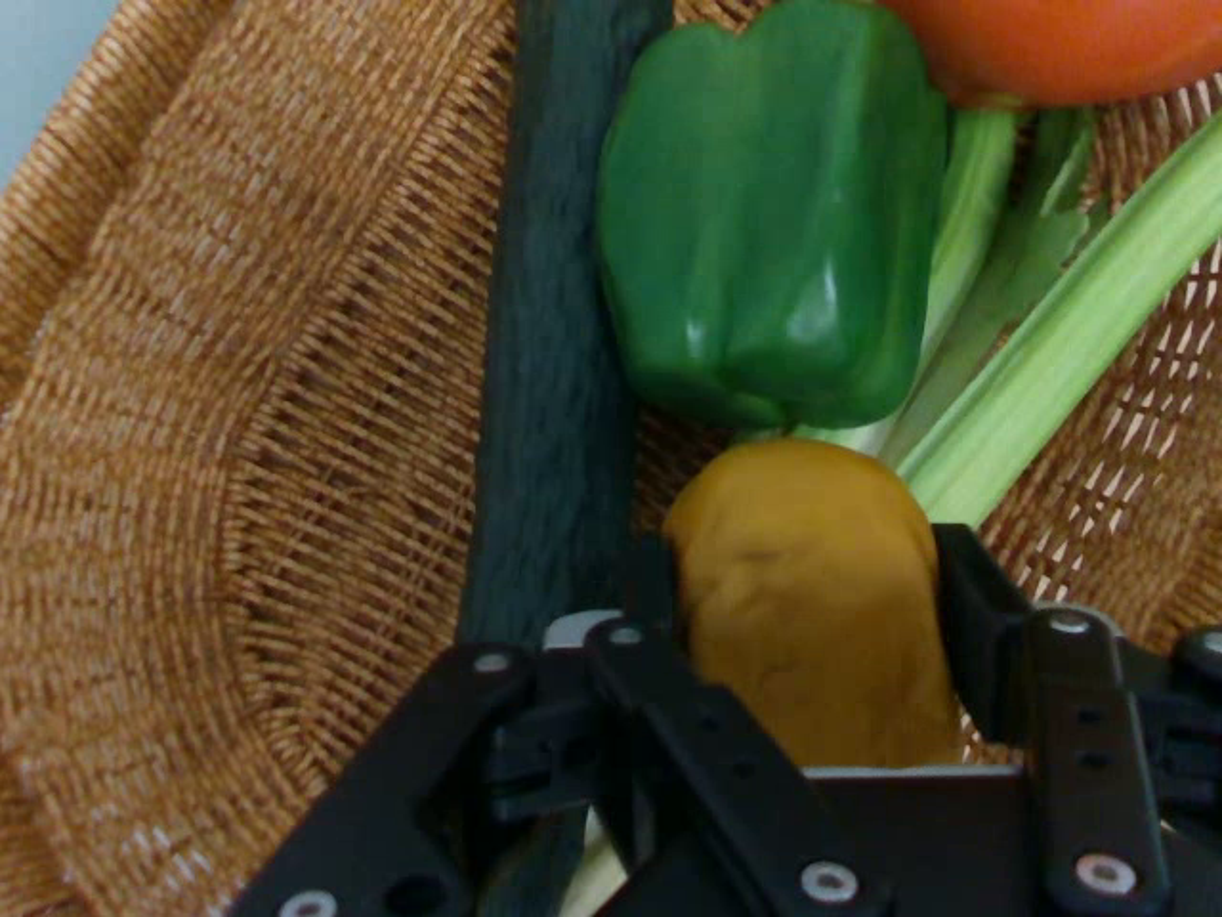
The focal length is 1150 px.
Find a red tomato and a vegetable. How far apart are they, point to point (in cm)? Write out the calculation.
Red tomato: at (1049, 39), depth ≈ 22.2 cm
Vegetable: at (814, 595), depth ≈ 17.4 cm
Offset in the image plane ≈ 11.4 cm
Depth offset = 22.2 - 17.4 = 4.8 cm
Distance = sqrt(offset in the image plane^2 + depth offset^2) = sqrt(11.4^2 + 4.8^2) = 12.4 cm
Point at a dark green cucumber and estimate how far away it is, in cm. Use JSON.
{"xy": [554, 342], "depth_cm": 24.2}
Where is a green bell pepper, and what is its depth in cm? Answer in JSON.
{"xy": [774, 213], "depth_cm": 22.0}
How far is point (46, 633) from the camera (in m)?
0.281
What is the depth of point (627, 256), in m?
0.235
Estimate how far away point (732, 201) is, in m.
0.224
